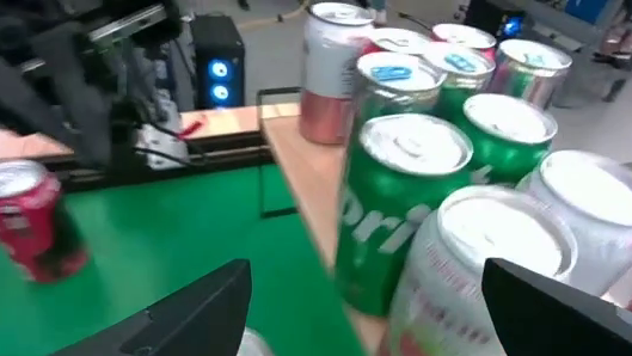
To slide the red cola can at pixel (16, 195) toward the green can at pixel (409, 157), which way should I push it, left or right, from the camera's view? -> right
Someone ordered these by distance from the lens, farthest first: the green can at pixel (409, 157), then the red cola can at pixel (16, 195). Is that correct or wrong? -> wrong
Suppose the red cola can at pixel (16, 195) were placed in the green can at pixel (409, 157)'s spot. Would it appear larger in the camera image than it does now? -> yes
